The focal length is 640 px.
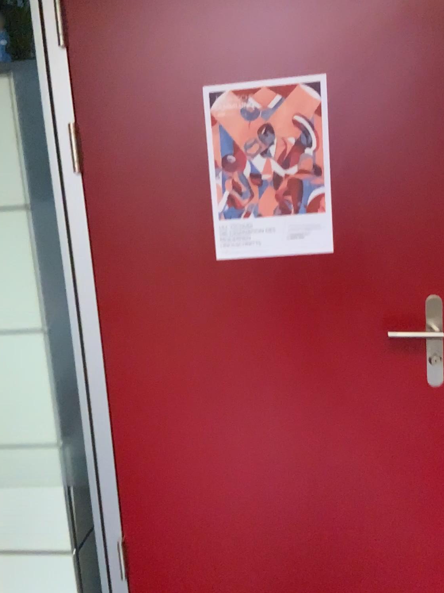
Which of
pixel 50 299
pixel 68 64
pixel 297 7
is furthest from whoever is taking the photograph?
pixel 50 299

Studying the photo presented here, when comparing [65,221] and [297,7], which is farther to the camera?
[65,221]

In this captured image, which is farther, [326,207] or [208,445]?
[208,445]

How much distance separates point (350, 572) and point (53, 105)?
57.4 inches

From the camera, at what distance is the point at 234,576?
1776mm

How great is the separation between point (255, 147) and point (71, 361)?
2.63ft

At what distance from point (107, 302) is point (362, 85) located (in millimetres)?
837

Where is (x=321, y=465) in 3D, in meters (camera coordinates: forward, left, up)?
(1.68, -0.26, -0.45)

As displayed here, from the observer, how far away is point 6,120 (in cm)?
175

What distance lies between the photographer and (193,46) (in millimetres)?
1538

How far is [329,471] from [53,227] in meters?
0.99

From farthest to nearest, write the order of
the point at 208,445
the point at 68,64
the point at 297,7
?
the point at 208,445, the point at 68,64, the point at 297,7

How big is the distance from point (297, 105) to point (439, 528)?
1.15m

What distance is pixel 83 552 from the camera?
201cm

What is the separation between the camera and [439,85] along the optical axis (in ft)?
4.83

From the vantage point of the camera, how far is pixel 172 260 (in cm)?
164

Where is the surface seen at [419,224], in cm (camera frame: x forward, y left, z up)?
(153, -48, 17)

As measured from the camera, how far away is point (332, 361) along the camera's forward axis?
5.33ft

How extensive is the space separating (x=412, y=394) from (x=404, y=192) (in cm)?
51

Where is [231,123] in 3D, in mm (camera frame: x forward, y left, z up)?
(1553, -24, 420)

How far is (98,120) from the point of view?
161 centimetres

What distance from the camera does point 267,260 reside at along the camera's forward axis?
160 cm

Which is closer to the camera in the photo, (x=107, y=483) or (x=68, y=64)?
(x=68, y=64)
